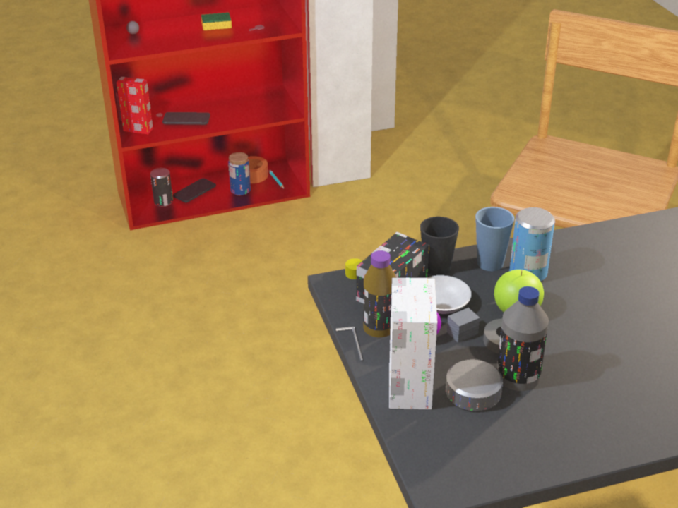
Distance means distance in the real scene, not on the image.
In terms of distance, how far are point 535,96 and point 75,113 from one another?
187.3 cm

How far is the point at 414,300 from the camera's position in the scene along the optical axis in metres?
1.517

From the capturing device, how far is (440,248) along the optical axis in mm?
1804

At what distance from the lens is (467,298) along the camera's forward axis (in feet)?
5.798

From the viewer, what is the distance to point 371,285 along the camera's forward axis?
1657 mm

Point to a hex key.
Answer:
[355, 338]

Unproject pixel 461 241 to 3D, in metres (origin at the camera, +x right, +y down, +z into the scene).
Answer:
(0.406, -0.041, 3.462)

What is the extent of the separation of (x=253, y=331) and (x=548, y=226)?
148.7 centimetres

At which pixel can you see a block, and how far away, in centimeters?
[462, 324], 168.6 centimeters

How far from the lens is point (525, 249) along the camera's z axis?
70.31 inches

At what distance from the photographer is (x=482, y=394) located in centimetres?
155.5

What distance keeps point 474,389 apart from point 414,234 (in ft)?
6.404

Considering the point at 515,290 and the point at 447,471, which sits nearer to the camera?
the point at 447,471

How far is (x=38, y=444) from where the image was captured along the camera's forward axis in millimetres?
2727

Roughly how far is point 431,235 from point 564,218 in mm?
992

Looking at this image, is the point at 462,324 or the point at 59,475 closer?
the point at 462,324

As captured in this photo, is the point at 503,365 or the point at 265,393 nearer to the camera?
the point at 503,365

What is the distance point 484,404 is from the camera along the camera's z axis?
5.132ft

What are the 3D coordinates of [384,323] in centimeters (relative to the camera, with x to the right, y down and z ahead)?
(7.4, 11.3, 169.8)
